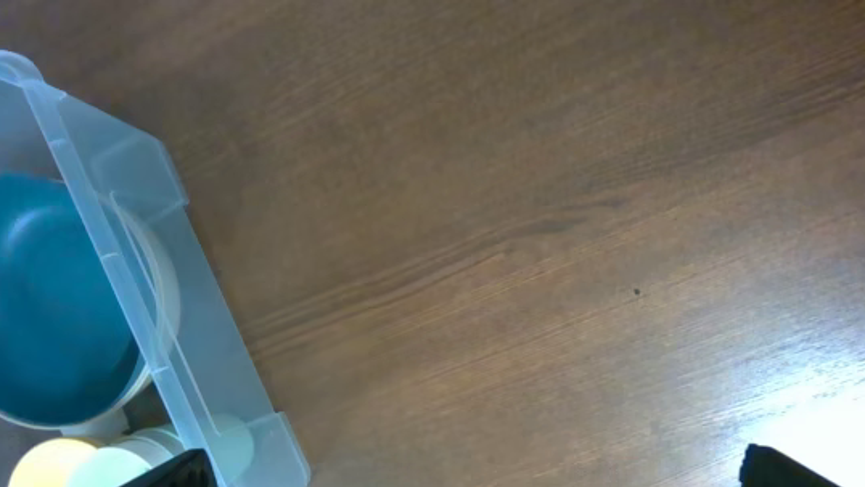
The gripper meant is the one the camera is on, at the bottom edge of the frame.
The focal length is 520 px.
**Question:** Report the distance the container @ (65, 143) lies ahead of the fingertips along the gripper's heading. Use meters. Answer in JSON.
**Answer:** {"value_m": 0.268}

**Question:** What is the up/down distance the TCP must travel in the tool frame to align with the container @ (65, 143), in meters? Answer in JSON. Use signs: + is down.
**Answer:** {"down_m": -0.017}

**Question:** Please say whether the container @ (65, 143) lies to the right of the robot's hand. Answer in JSON.
**Answer:** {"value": false}

